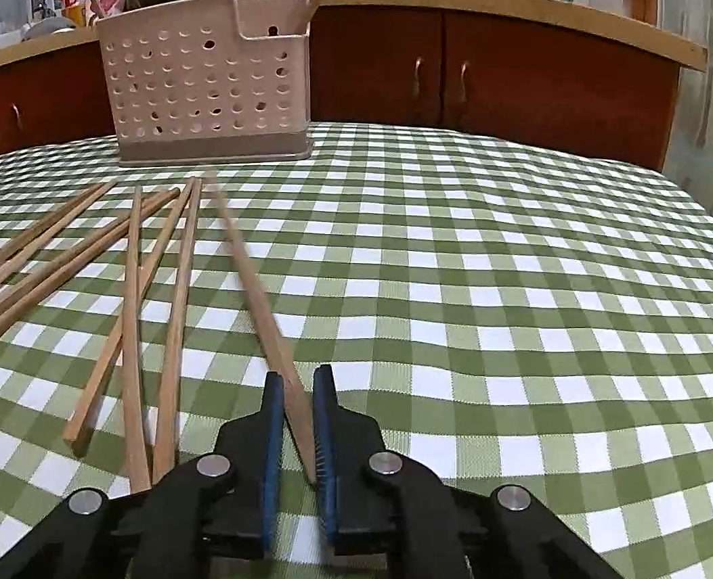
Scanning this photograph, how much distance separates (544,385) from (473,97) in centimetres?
56.5

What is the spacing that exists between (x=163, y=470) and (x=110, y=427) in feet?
0.103

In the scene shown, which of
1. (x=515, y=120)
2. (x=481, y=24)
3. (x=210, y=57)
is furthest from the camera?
(x=515, y=120)

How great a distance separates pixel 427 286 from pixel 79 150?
45.1 centimetres

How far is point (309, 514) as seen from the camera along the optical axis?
0.338 ft

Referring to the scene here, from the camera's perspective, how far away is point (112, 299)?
174 mm

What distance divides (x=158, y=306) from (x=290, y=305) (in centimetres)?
6.1

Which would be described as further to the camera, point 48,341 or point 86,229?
point 86,229

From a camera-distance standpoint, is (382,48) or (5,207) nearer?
(5,207)

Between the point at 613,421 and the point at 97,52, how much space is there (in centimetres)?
105.8

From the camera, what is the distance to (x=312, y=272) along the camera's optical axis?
0.659 ft

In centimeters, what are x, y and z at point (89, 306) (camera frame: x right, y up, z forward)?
(-12.7, -0.9, 16.9)

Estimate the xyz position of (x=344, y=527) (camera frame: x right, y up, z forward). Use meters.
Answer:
(-0.001, -0.043, 0.067)

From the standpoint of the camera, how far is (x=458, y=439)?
12.4 cm

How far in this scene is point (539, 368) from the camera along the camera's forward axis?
0.499 ft

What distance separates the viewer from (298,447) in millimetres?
117

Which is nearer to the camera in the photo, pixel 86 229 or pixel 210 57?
pixel 86 229

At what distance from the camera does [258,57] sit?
0.940 ft

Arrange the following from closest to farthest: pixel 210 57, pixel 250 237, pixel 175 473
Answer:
pixel 175 473 < pixel 250 237 < pixel 210 57

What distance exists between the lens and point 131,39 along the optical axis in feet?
0.873

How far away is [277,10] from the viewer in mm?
308

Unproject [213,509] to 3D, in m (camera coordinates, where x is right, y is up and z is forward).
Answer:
(-0.026, -0.042, 0.068)

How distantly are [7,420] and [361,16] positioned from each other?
2.288 feet
